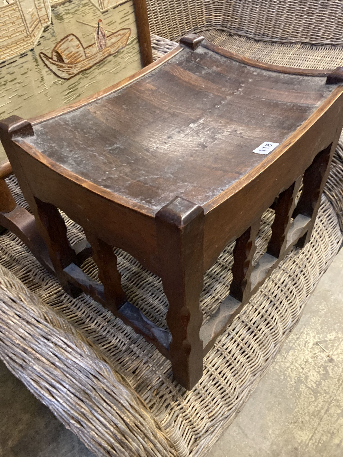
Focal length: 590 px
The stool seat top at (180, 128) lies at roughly 79 cm from the camera.
